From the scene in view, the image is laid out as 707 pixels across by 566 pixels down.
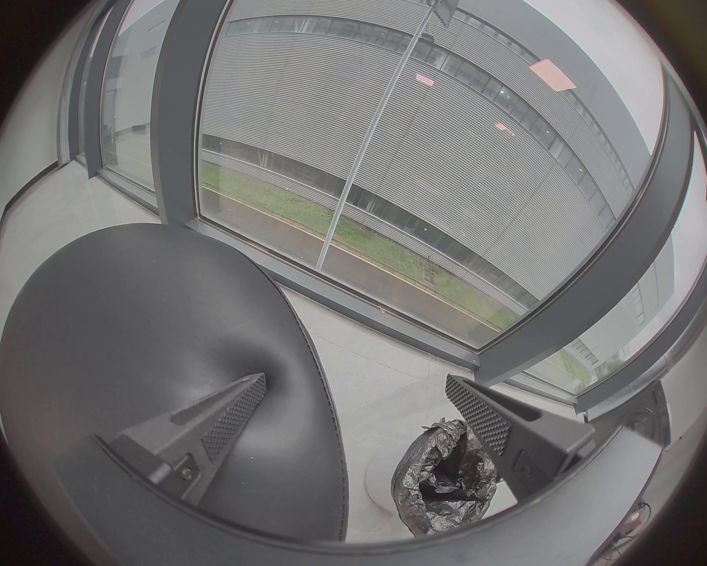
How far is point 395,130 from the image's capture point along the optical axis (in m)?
0.36

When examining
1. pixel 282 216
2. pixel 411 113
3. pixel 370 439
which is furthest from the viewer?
pixel 282 216

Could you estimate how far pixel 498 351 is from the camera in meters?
0.63

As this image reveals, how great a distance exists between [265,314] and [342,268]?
1.762ft

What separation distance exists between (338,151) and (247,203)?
35.5 centimetres

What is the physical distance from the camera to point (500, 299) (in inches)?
22.22

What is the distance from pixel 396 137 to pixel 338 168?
0.17 metres

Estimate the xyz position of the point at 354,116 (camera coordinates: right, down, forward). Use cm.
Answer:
(0.1, -39.5, 35.9)

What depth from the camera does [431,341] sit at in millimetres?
692

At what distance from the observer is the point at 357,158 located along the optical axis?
42.2 centimetres

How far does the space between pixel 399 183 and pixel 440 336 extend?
59.8 cm

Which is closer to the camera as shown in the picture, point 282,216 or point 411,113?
point 411,113

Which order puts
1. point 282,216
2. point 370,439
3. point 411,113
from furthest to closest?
point 282,216, point 370,439, point 411,113

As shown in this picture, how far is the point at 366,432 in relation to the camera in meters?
0.44

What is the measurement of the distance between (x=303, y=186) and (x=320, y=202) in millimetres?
67

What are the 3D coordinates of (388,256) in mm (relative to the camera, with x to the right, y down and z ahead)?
(105, -85, 577)

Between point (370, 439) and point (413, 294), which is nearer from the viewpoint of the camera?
point (370, 439)

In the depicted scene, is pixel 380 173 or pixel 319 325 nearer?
pixel 380 173

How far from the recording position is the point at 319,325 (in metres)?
0.61

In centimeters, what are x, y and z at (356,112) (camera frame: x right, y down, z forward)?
(0.5, -40.2, 35.2)

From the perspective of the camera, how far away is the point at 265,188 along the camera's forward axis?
0.52 metres

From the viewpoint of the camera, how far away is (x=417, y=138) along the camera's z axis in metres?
0.36

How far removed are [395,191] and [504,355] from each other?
714mm
